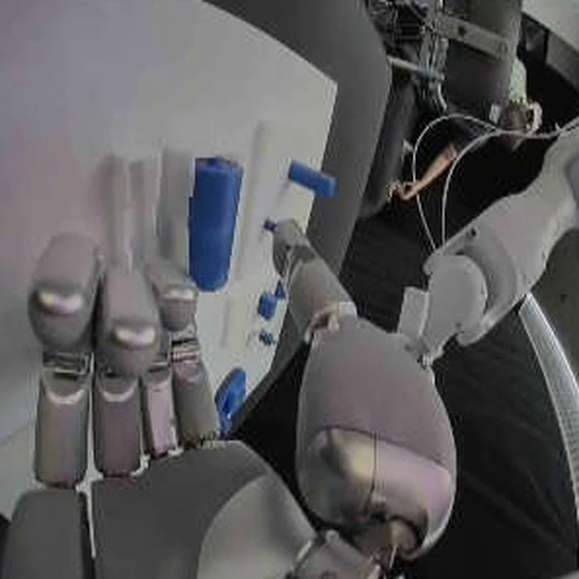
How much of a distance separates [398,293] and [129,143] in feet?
6.660

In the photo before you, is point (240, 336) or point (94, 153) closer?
point (94, 153)

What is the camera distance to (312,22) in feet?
0.627

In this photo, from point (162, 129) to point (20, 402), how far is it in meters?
0.134

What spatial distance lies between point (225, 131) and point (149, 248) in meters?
0.076

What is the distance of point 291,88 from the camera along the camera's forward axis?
19.3 centimetres

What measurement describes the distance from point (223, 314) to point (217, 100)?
0.484 feet

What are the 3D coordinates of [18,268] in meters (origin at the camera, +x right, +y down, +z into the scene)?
(-0.103, -0.007, 0.064)

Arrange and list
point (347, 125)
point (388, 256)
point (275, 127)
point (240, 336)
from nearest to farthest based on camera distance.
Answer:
1. point (275, 127)
2. point (240, 336)
3. point (347, 125)
4. point (388, 256)

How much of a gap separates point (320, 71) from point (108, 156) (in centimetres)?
22.9

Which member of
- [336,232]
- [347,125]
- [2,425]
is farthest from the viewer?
[336,232]

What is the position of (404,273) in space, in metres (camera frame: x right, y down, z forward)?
(0.991, -0.105, 2.182)

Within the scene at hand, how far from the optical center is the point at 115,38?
69mm

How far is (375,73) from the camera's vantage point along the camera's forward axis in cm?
41.7

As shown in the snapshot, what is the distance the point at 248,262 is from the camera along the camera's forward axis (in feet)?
0.753

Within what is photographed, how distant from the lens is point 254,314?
0.938 ft

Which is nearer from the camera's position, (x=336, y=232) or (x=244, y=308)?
(x=244, y=308)

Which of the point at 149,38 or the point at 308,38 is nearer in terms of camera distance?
the point at 149,38

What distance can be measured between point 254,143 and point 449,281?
0.250 metres

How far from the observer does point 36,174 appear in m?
0.061

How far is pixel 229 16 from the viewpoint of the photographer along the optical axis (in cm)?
11.3

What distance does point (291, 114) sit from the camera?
0.673ft

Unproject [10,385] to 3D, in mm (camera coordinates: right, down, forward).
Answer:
(-125, 37, 70)
